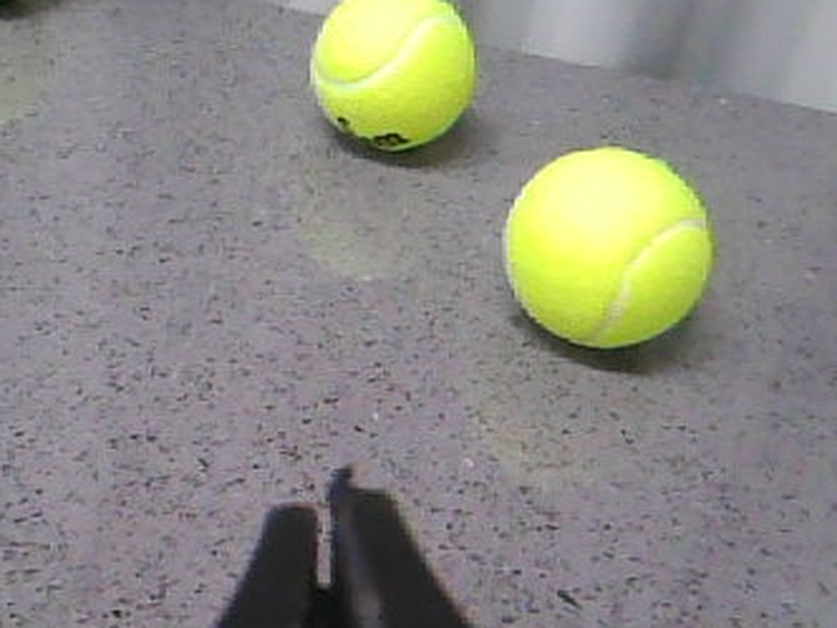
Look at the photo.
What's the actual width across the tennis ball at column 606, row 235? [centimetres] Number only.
6.4
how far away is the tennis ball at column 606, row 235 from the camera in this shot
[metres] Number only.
0.391
